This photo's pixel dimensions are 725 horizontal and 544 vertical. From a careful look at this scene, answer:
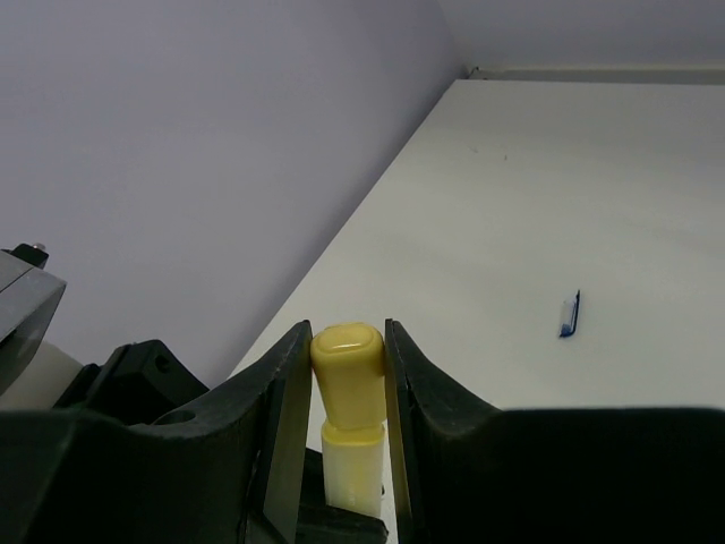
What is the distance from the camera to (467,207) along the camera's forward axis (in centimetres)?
55.6

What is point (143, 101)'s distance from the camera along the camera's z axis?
48.3 centimetres

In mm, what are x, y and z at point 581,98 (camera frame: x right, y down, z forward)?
(270, -221, 552)

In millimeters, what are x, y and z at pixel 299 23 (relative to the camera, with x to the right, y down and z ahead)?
(-83, -319, 563)

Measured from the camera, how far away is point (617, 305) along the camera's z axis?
0.394 m

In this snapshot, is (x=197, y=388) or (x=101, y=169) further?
(x=101, y=169)

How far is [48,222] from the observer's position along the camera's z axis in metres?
0.463

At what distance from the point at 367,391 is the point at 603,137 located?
48.7 cm

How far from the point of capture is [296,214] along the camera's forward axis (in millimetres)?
647

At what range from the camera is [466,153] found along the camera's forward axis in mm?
610

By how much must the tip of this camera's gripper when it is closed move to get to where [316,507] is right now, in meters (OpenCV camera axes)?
(-0.013, 0.069, 0.020)

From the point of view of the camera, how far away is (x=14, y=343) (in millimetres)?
112

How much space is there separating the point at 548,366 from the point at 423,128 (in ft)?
1.424

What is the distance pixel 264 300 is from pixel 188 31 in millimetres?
353

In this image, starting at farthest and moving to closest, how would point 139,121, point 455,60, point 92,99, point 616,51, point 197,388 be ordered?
point 455,60, point 616,51, point 139,121, point 92,99, point 197,388

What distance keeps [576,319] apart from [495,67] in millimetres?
478

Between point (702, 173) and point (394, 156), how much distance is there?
0.421m

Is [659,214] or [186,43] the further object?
[186,43]

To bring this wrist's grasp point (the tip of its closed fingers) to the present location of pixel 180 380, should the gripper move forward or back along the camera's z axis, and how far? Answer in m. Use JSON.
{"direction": "forward", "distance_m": 0.026}

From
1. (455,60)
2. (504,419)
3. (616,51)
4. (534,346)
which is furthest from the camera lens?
(455,60)

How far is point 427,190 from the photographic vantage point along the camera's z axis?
24.01 inches

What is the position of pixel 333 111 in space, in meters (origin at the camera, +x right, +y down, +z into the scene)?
(-0.044, -0.231, 0.632)

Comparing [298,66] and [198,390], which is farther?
[298,66]

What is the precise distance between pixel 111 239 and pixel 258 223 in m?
0.182

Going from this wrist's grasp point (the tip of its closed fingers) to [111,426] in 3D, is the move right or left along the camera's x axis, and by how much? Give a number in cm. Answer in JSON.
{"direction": "left", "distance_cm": 1.6}

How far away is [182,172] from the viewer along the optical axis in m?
0.532

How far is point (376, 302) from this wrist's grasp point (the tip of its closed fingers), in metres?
0.402
